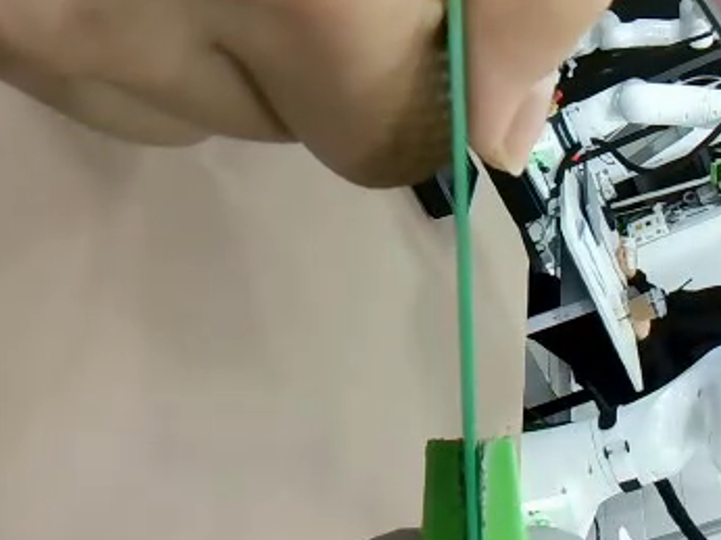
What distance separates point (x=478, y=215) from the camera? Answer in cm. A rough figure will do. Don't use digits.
Eighty-five centimetres
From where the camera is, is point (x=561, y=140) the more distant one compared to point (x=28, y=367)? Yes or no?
Yes
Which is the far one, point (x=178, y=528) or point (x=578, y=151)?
Point (x=578, y=151)
